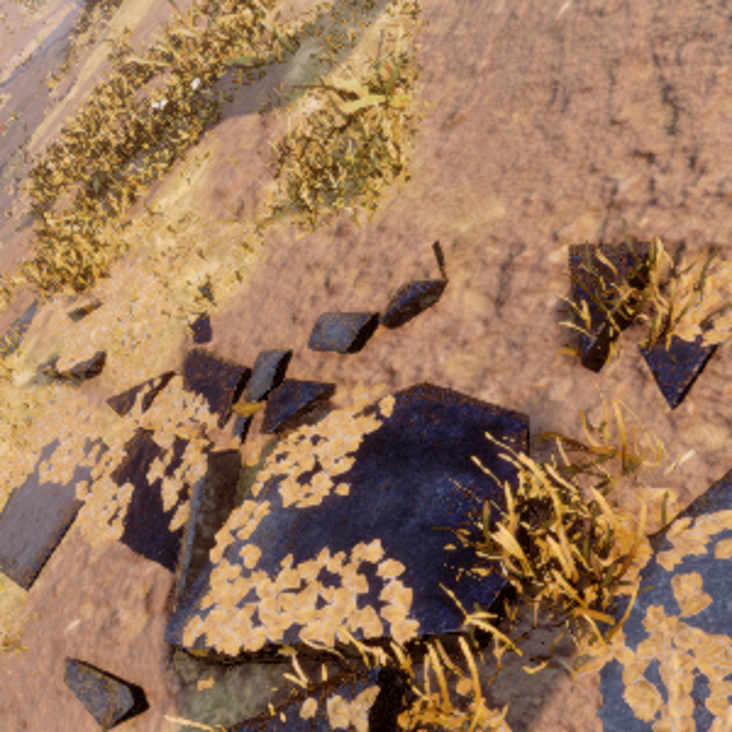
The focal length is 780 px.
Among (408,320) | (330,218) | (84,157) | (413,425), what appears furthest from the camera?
(84,157)

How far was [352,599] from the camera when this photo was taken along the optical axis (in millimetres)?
4591

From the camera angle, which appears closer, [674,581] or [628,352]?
[674,581]

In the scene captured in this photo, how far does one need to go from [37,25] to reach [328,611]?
127 ft

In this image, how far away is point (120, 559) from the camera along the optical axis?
6.59m

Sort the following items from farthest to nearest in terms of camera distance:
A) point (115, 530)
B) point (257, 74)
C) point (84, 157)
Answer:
point (84, 157) > point (257, 74) > point (115, 530)

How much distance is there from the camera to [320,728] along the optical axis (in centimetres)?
391

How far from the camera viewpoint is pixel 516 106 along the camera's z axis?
7.45 m

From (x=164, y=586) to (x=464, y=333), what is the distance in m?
3.08

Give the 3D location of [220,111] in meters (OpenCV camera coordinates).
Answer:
(-2.20, -3.75, 11.67)

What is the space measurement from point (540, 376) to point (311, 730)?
8.61 ft

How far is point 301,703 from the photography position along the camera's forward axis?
4.09 meters

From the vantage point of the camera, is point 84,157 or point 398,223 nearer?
point 398,223

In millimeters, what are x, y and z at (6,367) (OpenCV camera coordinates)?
(-4801, 28, 10027)

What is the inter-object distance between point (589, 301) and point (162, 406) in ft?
14.5

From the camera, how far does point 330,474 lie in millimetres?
5490

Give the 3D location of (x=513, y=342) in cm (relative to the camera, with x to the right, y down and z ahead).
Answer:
(100, -15, 554)

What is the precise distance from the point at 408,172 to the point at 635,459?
4.52 metres

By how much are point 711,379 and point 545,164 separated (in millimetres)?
2776

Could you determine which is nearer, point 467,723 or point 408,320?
point 467,723

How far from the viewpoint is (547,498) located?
459 centimetres

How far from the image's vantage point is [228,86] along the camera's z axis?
12.2 metres

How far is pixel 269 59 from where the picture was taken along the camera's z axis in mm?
11756
